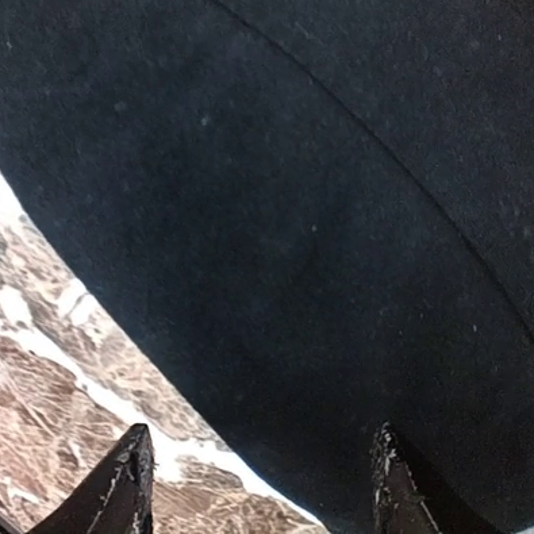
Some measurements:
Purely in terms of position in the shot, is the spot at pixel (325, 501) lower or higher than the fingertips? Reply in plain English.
The spot at pixel (325, 501) is lower in the shot.
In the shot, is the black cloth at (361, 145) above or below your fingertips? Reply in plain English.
In the shot, the black cloth at (361, 145) is above the fingertips.
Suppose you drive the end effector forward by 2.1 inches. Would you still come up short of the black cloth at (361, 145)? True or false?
false
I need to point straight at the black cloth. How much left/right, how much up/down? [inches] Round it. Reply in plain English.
Go 1 inch to the right and 2 inches up.
